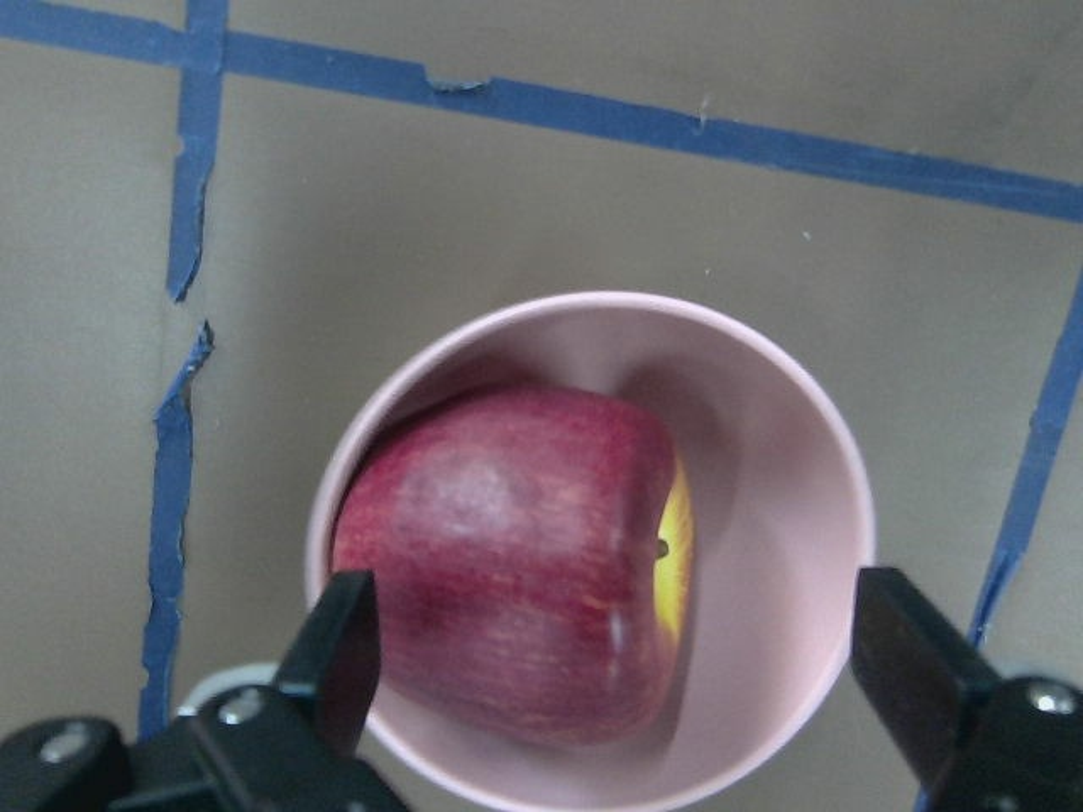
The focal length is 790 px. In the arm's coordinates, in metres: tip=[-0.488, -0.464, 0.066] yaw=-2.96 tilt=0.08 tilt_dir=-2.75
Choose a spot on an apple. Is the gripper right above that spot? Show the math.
Apple: pixel (516, 520)
Spot straight below the gripper: (610, 589)
Offset right in the picture ≈ -0.019 m
Offset up in the picture ≈ 0.014 m
Picture right, in the arm's axes = (cos(yaw), sin(yaw)) = (cos(-2.96), sin(-2.96)) = (-0.984, -0.181)
Picture up, in the arm's axes = (-sin(yaw), cos(yaw)) = (0.181, -0.984)
Move = offset right × picture right + offset up × picture up = -0.019 × (-0.984, -0.181) + 0.014 × (0.181, -0.984) = (0.021, -0.010) m
New position = tip + move = (-0.488, -0.464) + (0.021, -0.010) = (-0.467, -0.474) m
Length of the move = √(0.021² + (-0.010)²) = 0.023 m
Lined up (within 0.02 m)? 0.023 ≥ 0.02, so no
